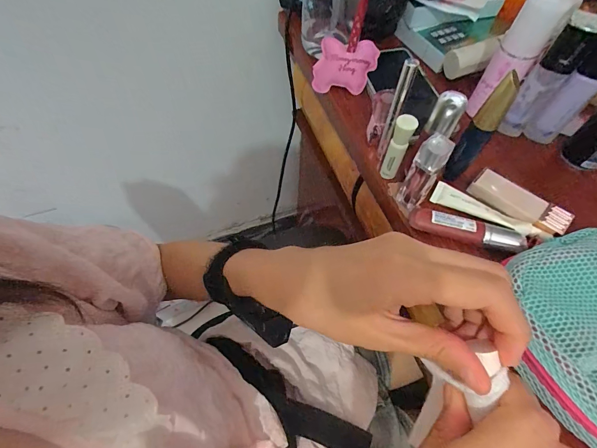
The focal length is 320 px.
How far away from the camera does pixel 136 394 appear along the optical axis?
7.44 inches

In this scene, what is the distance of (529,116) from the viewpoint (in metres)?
0.365

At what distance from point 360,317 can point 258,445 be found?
0.233 meters

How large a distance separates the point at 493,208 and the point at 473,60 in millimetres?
207

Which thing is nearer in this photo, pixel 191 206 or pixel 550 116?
pixel 550 116

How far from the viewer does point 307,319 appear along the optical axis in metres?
0.182

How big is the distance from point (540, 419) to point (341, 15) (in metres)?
0.467

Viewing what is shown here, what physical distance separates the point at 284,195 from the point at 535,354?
698 millimetres

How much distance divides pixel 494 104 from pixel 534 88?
0.383ft

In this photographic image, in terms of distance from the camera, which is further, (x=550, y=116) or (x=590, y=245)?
(x=550, y=116)

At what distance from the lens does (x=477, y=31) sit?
1.546ft

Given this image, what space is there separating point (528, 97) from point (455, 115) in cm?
13.9

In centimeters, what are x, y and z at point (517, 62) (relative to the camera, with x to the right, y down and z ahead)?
(22.3, -16.5, 33.9)

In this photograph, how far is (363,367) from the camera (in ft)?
1.445

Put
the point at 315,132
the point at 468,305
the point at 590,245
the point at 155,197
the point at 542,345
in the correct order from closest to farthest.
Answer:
the point at 468,305, the point at 542,345, the point at 590,245, the point at 315,132, the point at 155,197

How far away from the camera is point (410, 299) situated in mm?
150

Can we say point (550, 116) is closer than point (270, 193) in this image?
Yes

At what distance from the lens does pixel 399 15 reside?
1.488 ft

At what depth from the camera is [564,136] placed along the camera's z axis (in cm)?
37.5

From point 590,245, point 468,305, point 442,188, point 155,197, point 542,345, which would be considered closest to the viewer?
point 468,305

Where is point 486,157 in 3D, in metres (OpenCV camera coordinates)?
(0.232, -0.082, 0.408)

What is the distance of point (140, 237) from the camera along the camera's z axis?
1.099ft

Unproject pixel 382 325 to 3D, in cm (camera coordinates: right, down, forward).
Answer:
(4.3, 5.2, 16.5)
